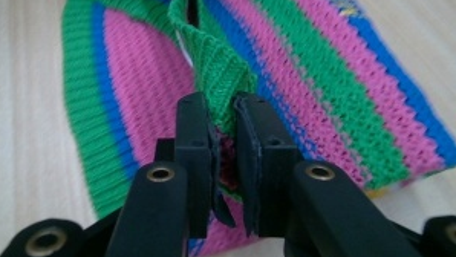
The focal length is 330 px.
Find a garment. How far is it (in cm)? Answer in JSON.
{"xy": [279, 40], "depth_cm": 15.7}
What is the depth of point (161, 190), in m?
0.066
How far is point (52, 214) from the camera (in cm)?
13.6
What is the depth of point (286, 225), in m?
0.077
